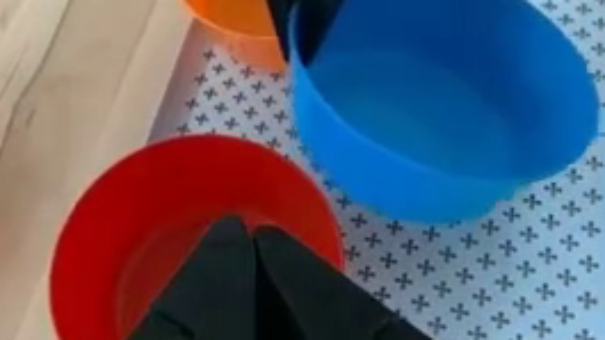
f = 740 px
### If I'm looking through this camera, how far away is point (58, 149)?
About 38.0 cm.

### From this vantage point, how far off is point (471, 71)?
About 33.3 cm.

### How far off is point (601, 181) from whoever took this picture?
About 34.7 cm.

